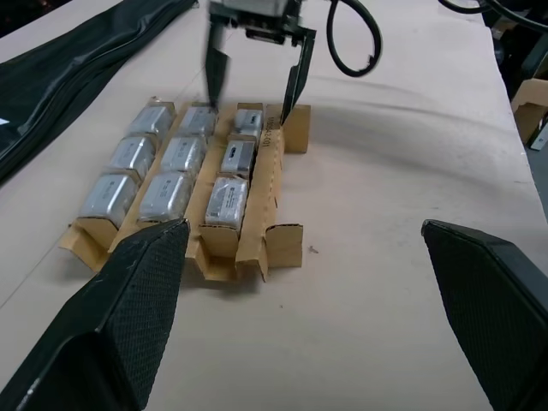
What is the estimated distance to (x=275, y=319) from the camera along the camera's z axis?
0.22 metres

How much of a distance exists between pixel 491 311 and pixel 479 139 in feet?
1.07

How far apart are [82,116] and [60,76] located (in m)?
0.05

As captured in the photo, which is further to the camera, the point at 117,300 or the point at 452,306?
the point at 452,306

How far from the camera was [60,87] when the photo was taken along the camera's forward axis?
372 mm

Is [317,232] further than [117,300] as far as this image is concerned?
Yes

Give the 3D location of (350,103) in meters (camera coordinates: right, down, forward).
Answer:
(0.088, -0.120, 0.388)

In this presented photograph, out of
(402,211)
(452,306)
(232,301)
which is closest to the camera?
(452,306)

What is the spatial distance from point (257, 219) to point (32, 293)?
0.561 ft

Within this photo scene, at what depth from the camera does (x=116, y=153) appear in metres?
0.28

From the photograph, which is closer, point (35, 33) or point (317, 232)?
point (317, 232)

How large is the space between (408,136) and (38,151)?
38.2 cm

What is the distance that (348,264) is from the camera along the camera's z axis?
246mm

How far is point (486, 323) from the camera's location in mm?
72

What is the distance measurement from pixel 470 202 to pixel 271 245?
0.591ft

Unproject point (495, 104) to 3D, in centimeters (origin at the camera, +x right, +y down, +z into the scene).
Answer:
(25.3, -11.8, 38.0)

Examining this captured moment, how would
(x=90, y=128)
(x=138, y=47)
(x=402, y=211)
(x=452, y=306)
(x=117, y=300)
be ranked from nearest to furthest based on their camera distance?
1. (x=117, y=300)
2. (x=452, y=306)
3. (x=402, y=211)
4. (x=90, y=128)
5. (x=138, y=47)

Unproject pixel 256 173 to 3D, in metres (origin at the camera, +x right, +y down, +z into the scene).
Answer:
(-0.014, -0.026, 0.261)

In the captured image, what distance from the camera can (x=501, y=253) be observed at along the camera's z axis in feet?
0.23

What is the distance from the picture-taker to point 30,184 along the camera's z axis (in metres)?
0.32

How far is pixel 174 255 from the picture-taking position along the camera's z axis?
0.291 feet

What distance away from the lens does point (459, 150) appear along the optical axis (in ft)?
1.08

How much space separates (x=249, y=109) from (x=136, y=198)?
0.436 ft
